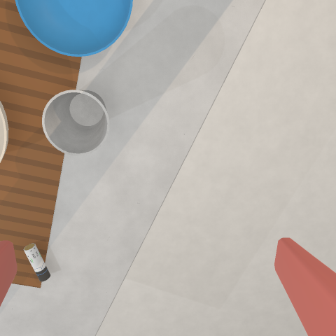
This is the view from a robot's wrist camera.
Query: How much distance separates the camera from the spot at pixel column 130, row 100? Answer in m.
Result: Roughly 0.500 metres from the viewpoint.
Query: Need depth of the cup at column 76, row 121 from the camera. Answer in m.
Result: I'd say 0.496 metres.
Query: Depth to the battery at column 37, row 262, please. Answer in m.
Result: It's about 0.555 metres away.
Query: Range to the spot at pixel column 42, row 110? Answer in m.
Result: About 0.488 metres from the camera.
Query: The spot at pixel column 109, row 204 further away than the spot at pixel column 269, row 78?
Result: no
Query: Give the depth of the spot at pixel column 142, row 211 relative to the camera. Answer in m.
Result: I'd estimate 0.568 metres.
